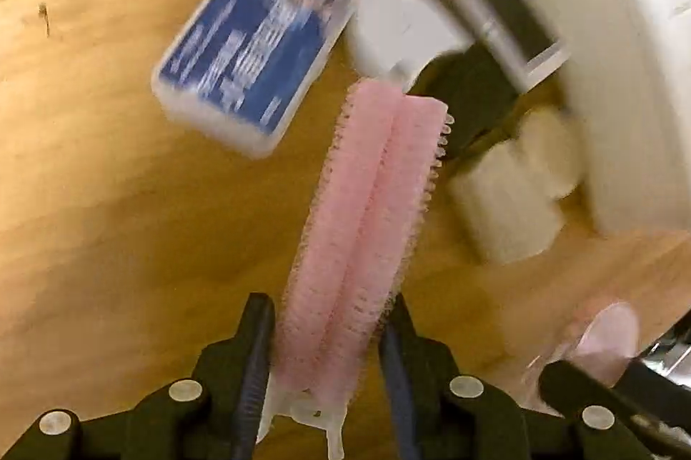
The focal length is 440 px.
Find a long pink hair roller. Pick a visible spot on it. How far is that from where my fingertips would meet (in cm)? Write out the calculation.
Where the fingertips would meet: at (321, 308), depth ≈ 13.1 cm
Long pink hair roller: at (371, 201), depth ≈ 10.3 cm
Ahead = object depth - fingertip depth = 10.3 - 13.1 = -2.8 cm
Right of the fingertips ≈ 1.2 cm
Down from the fingertips ≈ -3.3 cm
Distance = √(ahead² + right² + down²) = √((-2.8)² + 1.2² + (-3.3)²) = 4.5 cm
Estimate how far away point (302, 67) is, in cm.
16.6
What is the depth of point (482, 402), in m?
0.071
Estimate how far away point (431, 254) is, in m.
0.198
